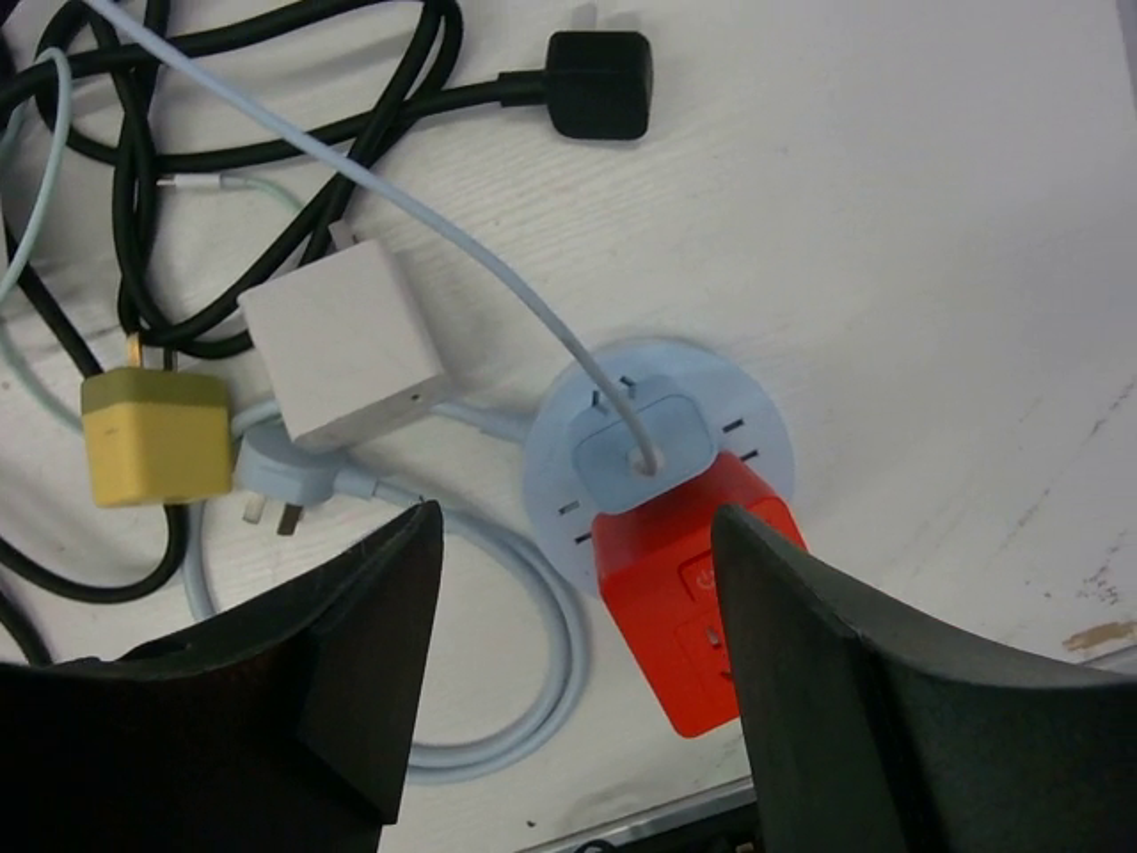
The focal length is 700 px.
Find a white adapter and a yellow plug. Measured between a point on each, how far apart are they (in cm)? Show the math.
White adapter: pixel (338, 329), depth ~ 23.1 cm
Yellow plug: pixel (155, 425), depth ~ 23.1 cm
Offset across the image ~ 6.9 cm
Depth offset = 23.1 - 23.1 = 0.0 cm
Distance = sqrt(offset across the image**2 + depth offset**2) = sqrt(6.9**2 + 0.0**2) = 6.9 cm
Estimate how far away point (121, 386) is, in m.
0.228
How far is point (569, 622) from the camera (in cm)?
29.3
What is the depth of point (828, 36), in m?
0.253
